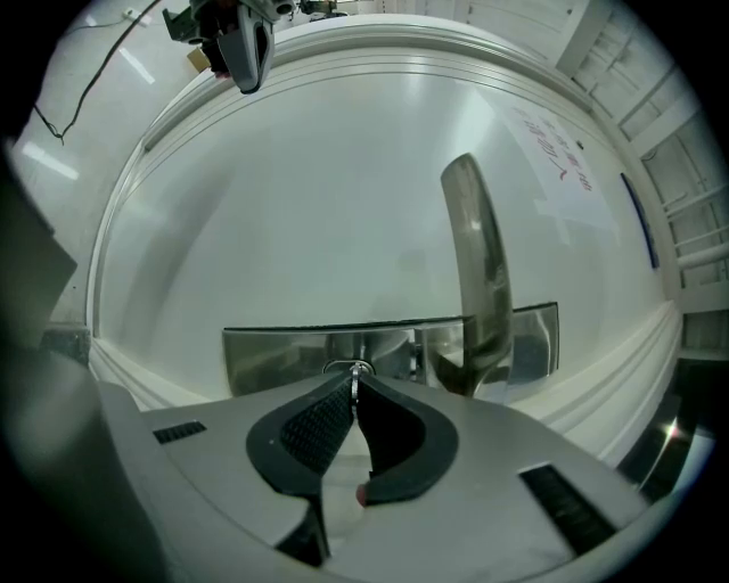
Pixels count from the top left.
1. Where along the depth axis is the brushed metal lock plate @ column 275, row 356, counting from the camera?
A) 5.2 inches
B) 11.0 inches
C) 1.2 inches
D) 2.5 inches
A
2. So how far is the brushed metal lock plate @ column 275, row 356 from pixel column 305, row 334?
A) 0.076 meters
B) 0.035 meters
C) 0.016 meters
B
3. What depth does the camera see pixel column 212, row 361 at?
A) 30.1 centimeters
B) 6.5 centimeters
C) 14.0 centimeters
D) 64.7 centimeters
C
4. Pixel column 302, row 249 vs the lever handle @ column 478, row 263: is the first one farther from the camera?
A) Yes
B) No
A
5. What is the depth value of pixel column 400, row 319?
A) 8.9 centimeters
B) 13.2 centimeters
B
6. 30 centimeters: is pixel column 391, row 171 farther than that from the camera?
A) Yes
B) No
B
